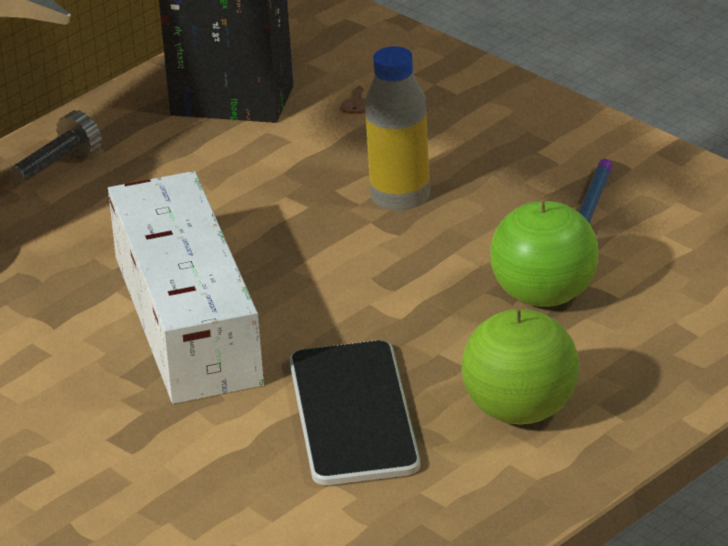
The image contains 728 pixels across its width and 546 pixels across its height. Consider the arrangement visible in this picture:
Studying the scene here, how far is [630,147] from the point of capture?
104.55 inches

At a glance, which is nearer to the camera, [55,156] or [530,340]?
[530,340]

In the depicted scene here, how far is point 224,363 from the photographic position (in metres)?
2.394

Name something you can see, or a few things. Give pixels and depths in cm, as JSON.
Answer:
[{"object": "box", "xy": [186, 288], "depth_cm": 240.8}, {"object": "phone", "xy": [354, 413], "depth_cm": 236.8}]

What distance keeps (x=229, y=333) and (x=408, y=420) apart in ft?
0.470

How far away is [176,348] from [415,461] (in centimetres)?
19.5

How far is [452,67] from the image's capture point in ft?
9.097

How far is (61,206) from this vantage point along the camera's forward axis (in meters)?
2.628

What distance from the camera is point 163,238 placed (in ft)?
8.080

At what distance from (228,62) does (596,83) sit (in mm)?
1386

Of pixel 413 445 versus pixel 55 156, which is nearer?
pixel 413 445

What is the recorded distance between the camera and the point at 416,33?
2.823 m

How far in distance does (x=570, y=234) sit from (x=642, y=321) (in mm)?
86

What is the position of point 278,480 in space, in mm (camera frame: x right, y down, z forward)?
(-59, 144, 2322)

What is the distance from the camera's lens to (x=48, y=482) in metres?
2.333

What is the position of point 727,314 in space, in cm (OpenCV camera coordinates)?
(26.8, 3.1, 245.9)

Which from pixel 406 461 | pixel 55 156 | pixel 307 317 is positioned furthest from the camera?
pixel 55 156

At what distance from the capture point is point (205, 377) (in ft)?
7.862
